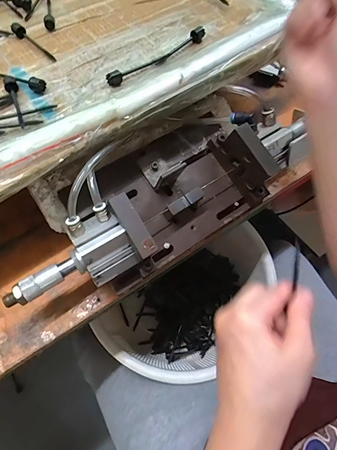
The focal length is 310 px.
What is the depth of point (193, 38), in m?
0.376
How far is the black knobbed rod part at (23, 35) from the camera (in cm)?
39.7
